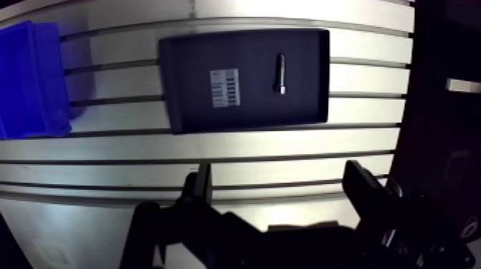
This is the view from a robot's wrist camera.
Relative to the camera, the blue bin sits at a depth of 35.7 cm.
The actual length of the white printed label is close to 5.1 cm.
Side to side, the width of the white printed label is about 3.6 cm.
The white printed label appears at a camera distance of 35.0 cm.
